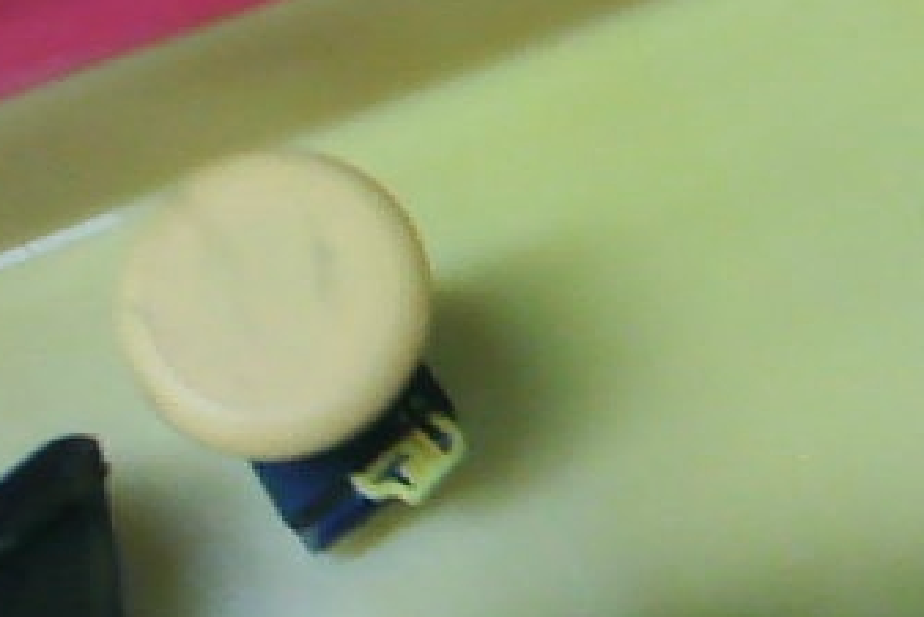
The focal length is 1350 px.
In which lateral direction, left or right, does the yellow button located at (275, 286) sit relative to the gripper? left
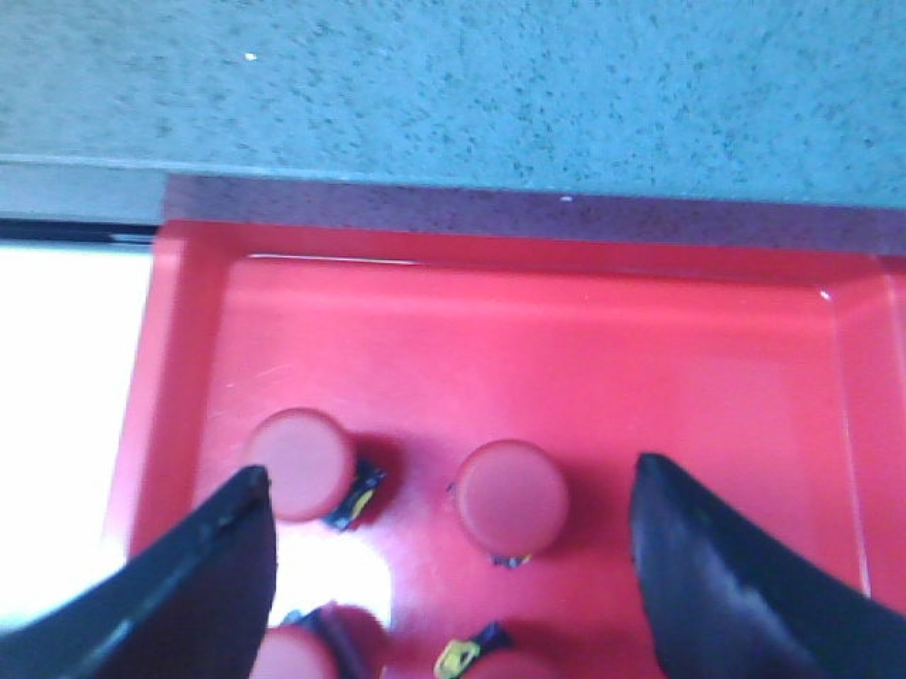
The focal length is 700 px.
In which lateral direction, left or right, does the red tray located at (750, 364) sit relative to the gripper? right
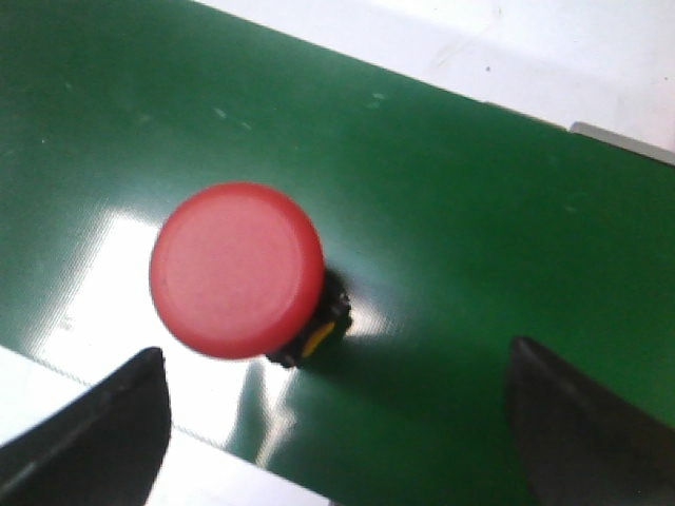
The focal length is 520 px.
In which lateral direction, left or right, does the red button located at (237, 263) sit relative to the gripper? left
